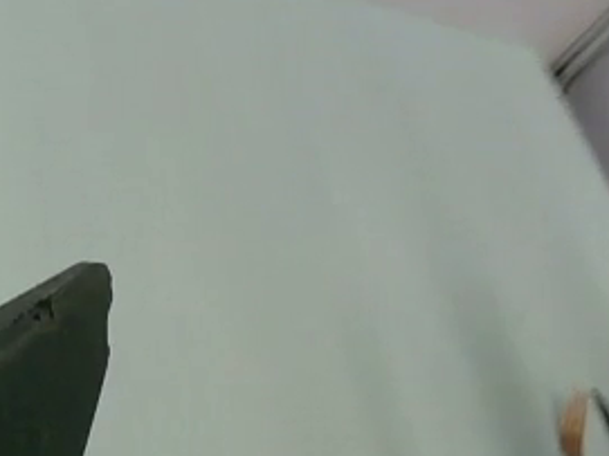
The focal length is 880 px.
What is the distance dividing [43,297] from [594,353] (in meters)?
0.721

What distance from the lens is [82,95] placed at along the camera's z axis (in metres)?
0.627

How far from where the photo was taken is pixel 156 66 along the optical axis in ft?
2.245

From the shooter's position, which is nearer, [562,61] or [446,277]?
[446,277]

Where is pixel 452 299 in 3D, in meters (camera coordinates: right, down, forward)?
(0.123, 0.059, 0.712)

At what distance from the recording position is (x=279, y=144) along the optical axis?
709 millimetres

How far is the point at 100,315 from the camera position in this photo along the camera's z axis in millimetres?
144

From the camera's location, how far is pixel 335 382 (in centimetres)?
59.9

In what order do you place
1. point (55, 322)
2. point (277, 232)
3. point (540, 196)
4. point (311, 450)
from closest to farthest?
1. point (55, 322)
2. point (311, 450)
3. point (277, 232)
4. point (540, 196)

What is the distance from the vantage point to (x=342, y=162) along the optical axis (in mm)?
737

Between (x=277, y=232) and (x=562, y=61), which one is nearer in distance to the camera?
(x=277, y=232)

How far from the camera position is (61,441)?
12.7cm

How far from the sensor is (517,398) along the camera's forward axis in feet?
2.254

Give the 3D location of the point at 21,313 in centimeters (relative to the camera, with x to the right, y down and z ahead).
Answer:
(-3.7, 1.1, 11.7)

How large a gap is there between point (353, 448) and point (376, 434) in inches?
0.88

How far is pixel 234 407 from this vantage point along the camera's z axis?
1.790 ft

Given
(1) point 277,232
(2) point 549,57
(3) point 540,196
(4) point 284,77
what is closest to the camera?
(1) point 277,232

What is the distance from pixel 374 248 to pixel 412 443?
164 millimetres

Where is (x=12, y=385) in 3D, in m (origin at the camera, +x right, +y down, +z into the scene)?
(-0.036, 0.019, 0.110)

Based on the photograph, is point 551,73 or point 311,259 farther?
point 551,73

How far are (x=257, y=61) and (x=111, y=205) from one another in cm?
23.2

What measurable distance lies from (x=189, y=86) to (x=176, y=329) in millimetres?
224

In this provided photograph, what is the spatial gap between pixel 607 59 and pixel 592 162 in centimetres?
18.2
